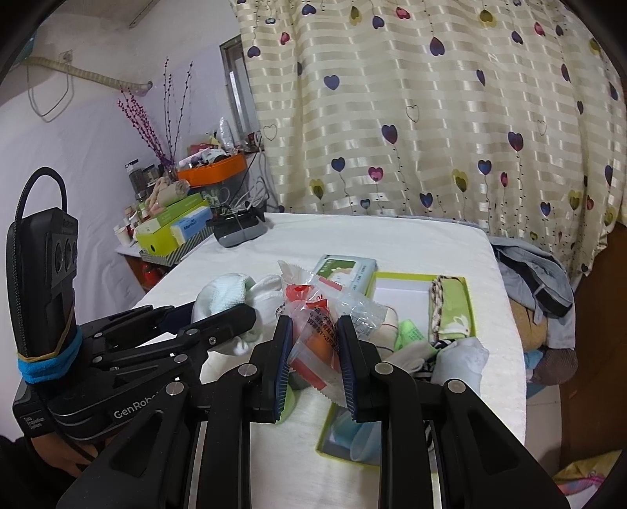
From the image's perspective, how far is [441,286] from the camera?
0.304 m

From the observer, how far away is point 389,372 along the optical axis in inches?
2.90

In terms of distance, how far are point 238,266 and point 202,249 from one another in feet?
0.652

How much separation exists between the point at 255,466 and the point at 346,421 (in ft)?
0.385

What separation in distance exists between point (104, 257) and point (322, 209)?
3.709 ft

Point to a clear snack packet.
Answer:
(321, 325)

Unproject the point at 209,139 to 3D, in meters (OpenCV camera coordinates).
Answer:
(-0.440, -0.528, 0.872)

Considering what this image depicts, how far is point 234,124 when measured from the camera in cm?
86.7

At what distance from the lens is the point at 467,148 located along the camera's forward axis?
0.542 metres

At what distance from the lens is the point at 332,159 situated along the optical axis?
2.340 ft

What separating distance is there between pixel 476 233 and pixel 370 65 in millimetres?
560

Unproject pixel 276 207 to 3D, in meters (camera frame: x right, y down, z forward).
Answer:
(-0.127, -0.199, 0.850)

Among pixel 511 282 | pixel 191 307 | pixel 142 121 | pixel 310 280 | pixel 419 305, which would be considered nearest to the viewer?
pixel 310 280

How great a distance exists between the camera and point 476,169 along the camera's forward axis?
1.816 feet

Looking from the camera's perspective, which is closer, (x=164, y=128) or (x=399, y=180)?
(x=399, y=180)

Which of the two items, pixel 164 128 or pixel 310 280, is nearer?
pixel 310 280

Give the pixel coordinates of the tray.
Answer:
(470, 298)

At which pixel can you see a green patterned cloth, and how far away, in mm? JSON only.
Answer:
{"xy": [447, 309], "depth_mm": 276}

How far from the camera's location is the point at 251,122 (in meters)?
0.906

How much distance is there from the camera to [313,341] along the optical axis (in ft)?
0.362
